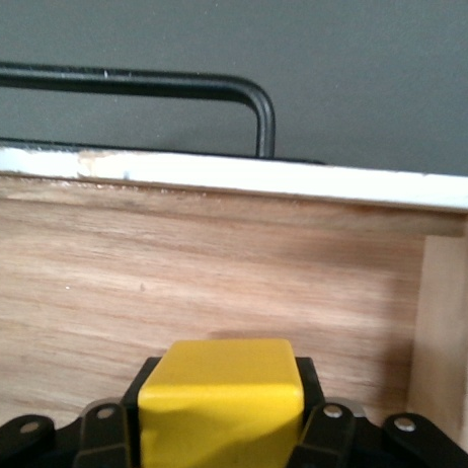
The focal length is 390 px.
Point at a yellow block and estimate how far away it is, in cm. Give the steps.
Location: (220, 400)
Edge pixels: (139, 412), (302, 412)
Size in pixels = 302 - 139 = 163 px
Actual size ≈ 5.0 cm
Distance from the camera = focal length · actual size / size in pixels = 390 · 5.0 / 163 = 12.0 cm
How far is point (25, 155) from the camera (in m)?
0.126
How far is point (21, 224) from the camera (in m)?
0.188
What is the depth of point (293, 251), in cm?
18.1
